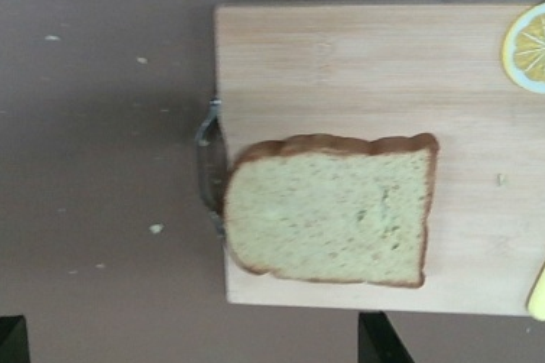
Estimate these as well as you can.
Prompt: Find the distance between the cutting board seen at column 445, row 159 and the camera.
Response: 37.7 centimetres

